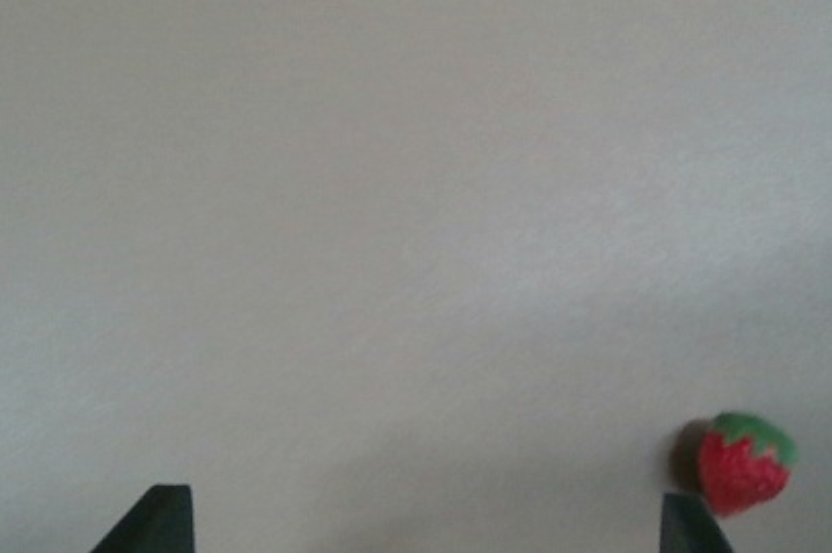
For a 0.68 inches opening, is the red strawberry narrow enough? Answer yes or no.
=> No
